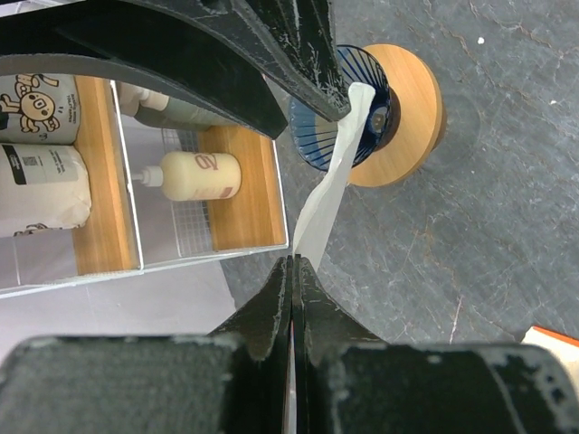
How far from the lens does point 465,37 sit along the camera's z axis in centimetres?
41.2

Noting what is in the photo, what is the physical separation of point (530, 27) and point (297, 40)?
34.7 centimetres

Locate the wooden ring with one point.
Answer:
[411, 108]

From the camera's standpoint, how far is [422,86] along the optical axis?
30.2cm

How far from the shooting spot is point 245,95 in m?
0.177

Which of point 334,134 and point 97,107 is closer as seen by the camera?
point 334,134

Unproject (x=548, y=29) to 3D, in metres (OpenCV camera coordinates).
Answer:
(0.244, -0.177, 0.359)

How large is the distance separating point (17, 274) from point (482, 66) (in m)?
0.632

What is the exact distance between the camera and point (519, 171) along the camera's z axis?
387 mm

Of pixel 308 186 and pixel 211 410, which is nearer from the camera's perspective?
pixel 211 410

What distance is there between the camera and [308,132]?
13.08 inches

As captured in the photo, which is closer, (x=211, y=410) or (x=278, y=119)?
(x=211, y=410)

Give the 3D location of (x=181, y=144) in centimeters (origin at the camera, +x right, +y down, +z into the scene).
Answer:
(-21.0, -14.2, 76.4)

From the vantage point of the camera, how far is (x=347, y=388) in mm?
32

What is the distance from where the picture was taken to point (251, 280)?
0.702 metres

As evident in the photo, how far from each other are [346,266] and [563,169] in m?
0.280

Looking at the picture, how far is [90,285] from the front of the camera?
59.5 cm

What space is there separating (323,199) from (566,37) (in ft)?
1.143
